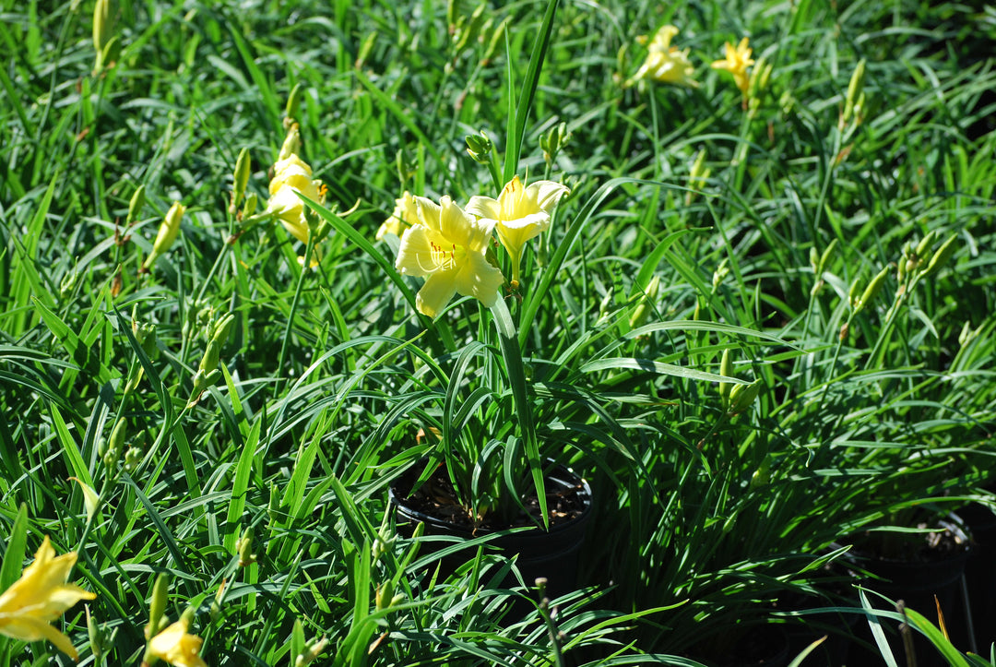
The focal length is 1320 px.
What's the overall length of the black plastic nursery pot at 518,543? (Unit: millimetres)
148
Before I do anything, I need to know how wide the flower bud at 165,233 is. (Unit: millimetres)
16
Please tell me how long the flower bud at 165,233 is. (Unit: millimetres)
65
Determine the physical width of the daylily bloom at 448,256. (Unit: millimetres)
96
